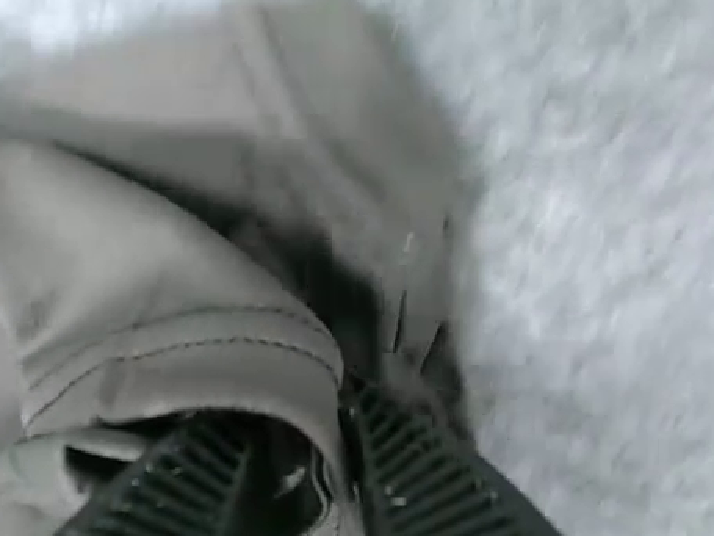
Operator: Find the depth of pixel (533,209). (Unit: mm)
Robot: Roughly 175 millimeters.
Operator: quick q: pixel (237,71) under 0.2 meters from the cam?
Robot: Yes.
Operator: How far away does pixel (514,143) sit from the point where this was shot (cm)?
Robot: Roughly 17.1 centimeters.
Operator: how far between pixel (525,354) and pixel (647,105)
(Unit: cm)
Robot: Roughly 6.7 centimeters.
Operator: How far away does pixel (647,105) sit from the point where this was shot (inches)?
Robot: Roughly 6.7 inches.
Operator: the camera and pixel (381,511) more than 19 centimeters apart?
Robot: No.
